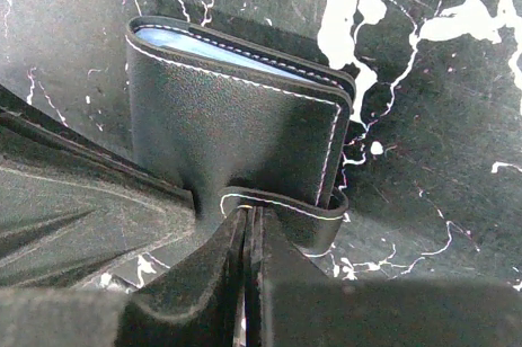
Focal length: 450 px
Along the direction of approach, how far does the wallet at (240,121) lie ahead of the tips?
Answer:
approximately 1.2 cm
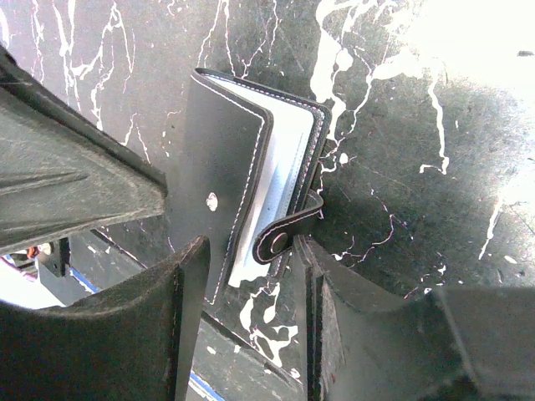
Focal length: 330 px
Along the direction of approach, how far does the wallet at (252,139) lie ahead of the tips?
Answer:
approximately 2.0 cm
